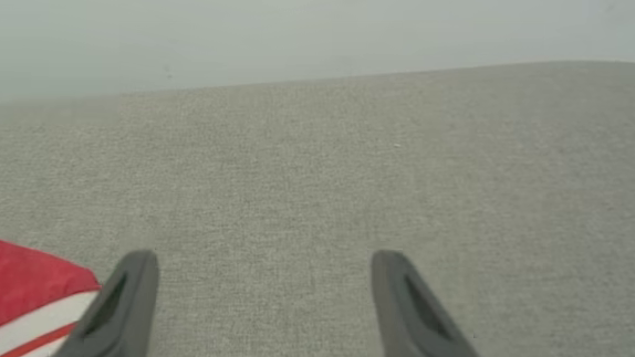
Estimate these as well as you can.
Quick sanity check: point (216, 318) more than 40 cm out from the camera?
Nope.
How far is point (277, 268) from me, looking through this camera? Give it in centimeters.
Around 26.6 cm.
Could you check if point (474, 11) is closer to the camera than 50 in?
Yep.
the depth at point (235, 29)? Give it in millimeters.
Around 584 mm.
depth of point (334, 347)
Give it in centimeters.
Around 23.0 cm.
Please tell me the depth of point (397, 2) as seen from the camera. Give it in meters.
Around 0.585 m.
